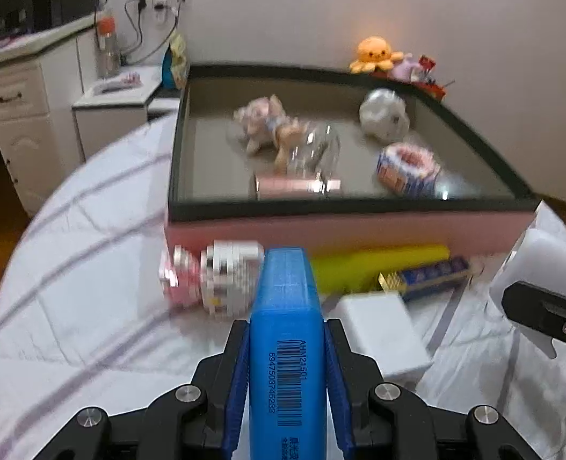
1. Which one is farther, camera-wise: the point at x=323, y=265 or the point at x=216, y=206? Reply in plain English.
The more distant is the point at x=323, y=265.
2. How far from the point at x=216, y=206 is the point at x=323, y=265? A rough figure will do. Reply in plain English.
My estimate is 0.07m.
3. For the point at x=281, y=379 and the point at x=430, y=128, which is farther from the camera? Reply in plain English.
The more distant is the point at x=430, y=128.
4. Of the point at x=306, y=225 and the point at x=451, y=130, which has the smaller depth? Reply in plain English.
The point at x=306, y=225, I think.
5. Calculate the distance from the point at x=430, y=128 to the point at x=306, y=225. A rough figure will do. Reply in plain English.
Just about 0.27m.
